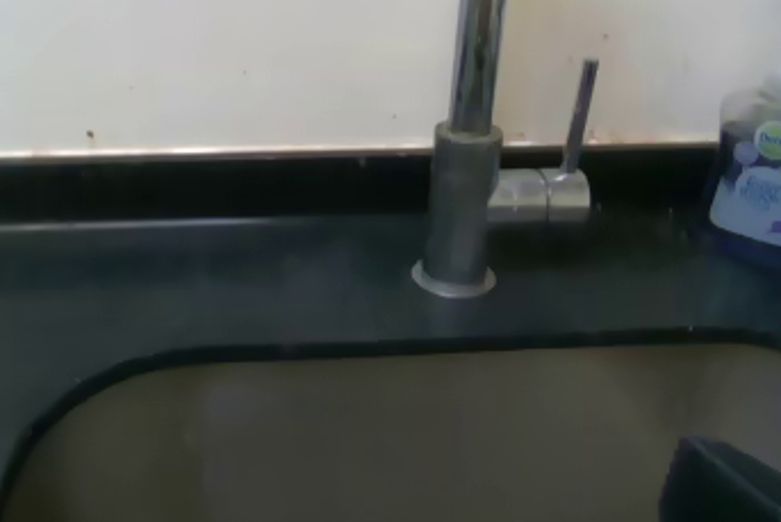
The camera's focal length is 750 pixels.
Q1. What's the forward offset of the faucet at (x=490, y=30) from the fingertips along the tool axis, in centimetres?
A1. The faucet at (x=490, y=30) lies ahead of the gripper tips, along the gripper axis, by 31.5 centimetres.

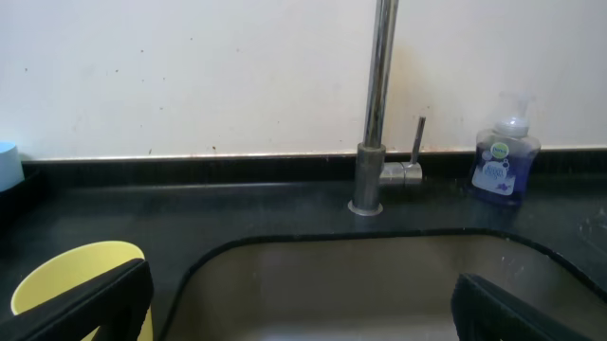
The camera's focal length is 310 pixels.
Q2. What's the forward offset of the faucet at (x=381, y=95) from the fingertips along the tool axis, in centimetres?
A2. The faucet at (x=381, y=95) lies ahead of the gripper tips, along the gripper axis, by 31.6 centimetres.

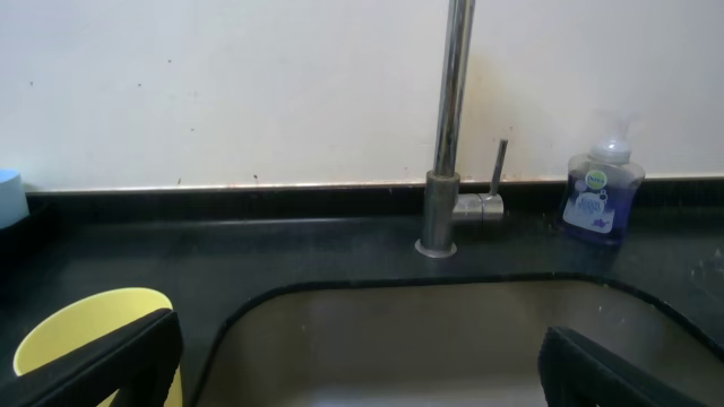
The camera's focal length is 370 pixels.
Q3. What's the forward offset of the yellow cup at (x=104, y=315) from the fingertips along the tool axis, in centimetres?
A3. The yellow cup at (x=104, y=315) lies ahead of the gripper tips, along the gripper axis, by 10.9 centimetres.

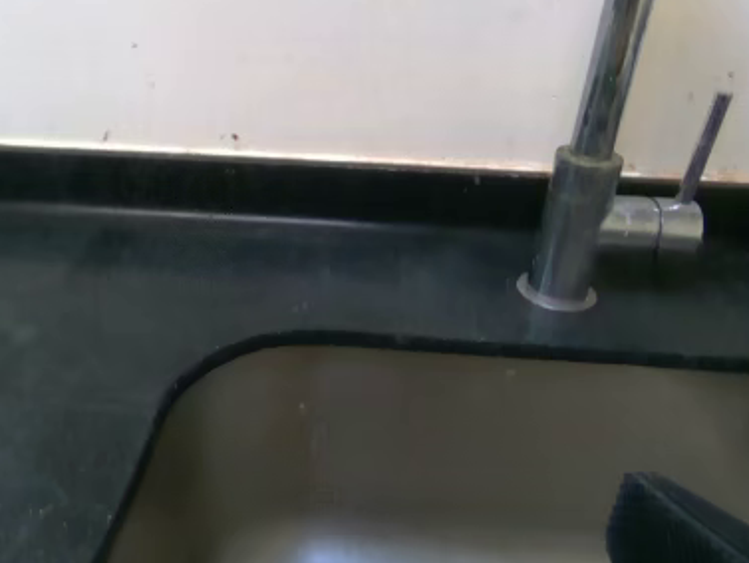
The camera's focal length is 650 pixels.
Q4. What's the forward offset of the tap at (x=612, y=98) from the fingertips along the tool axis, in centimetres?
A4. The tap at (x=612, y=98) lies ahead of the gripper tips, along the gripper axis, by 29.5 centimetres.

